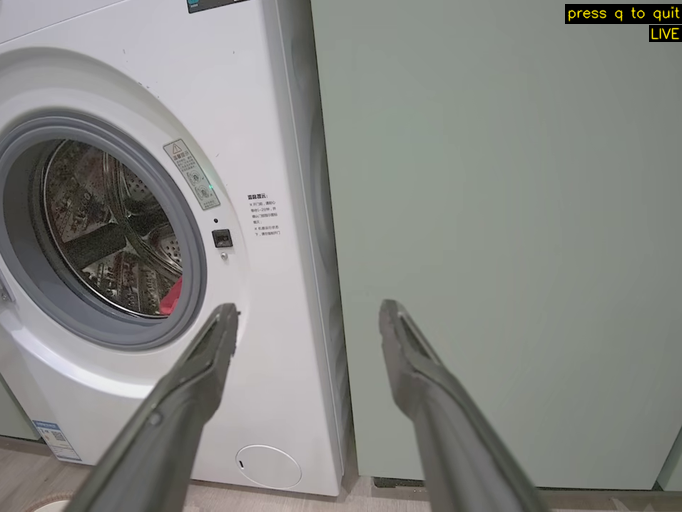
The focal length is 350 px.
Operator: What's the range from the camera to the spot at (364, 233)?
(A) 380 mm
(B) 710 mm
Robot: A
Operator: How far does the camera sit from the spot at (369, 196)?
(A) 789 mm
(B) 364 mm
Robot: B
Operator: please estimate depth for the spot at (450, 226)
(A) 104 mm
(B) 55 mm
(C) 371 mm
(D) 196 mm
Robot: C
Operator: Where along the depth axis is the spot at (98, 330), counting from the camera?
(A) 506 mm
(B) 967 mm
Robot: A
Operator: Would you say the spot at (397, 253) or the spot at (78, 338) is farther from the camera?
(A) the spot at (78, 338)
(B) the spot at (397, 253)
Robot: A
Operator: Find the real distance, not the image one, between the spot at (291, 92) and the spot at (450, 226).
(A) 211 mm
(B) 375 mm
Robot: A
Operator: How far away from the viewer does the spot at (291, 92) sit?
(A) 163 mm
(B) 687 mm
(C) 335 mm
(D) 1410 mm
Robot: C
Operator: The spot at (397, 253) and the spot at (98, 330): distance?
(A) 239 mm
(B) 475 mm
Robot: B
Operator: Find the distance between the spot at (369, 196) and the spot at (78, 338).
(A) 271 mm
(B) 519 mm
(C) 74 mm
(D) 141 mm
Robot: B
